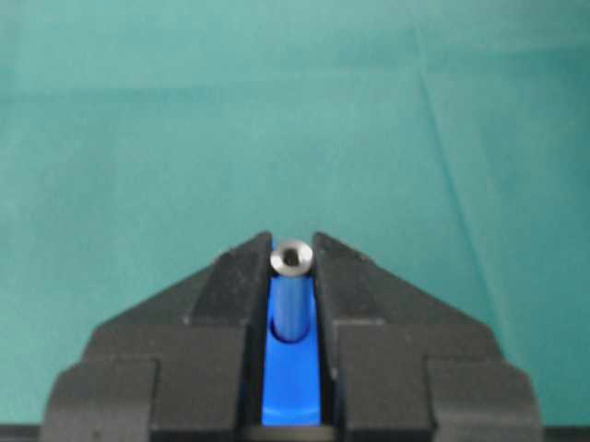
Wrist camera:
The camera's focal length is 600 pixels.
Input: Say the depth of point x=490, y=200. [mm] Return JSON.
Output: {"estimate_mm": 277}
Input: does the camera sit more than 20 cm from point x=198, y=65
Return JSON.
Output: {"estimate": true}
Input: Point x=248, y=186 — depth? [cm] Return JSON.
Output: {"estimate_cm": 28.0}
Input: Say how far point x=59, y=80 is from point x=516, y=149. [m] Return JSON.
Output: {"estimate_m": 0.234}
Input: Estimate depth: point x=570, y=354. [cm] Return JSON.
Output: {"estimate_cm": 24.1}
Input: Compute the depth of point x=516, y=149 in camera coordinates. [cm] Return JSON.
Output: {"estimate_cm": 29.2}
